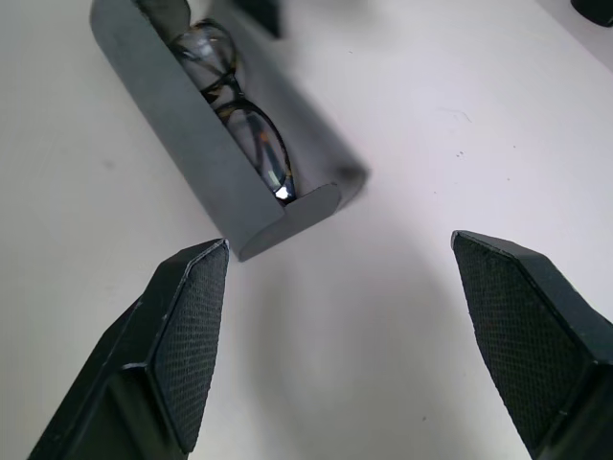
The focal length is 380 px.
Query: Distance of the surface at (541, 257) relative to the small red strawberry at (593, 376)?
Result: I can't spot any small red strawberry.
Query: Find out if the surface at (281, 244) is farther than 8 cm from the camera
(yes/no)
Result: Yes.
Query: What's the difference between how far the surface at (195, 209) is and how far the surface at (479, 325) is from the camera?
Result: The surface at (195, 209) is farther by 9.1 cm.
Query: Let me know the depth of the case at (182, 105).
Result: Depth: 17.5 cm.
